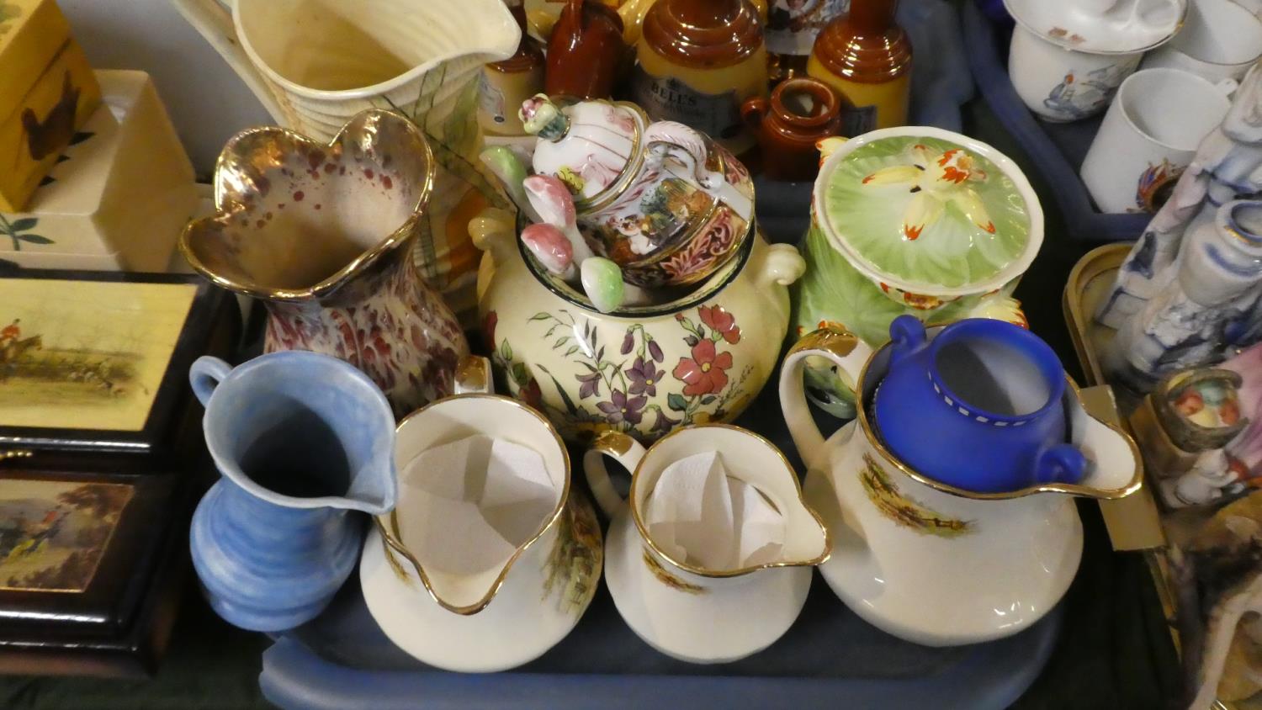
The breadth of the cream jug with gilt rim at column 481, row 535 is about 115 millimetres.
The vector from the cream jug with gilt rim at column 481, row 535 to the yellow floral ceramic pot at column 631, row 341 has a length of 124 millimetres.
